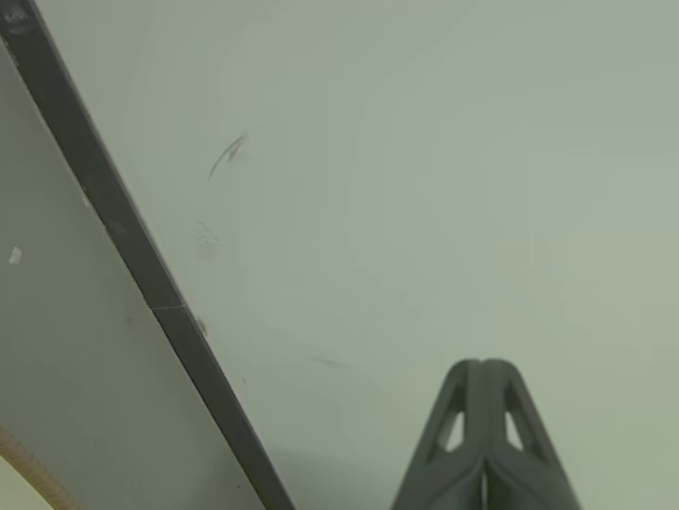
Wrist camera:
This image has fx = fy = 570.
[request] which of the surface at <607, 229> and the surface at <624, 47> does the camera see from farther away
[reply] the surface at <607, 229>
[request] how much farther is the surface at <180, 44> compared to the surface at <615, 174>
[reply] 8.3 cm
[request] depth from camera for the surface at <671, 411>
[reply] 57.2 cm
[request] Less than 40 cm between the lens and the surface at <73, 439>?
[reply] no
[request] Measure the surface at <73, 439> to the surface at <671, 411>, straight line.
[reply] 62.1 cm
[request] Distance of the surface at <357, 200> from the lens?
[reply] 58.1 cm
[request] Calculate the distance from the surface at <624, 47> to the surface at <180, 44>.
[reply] 38.7 cm
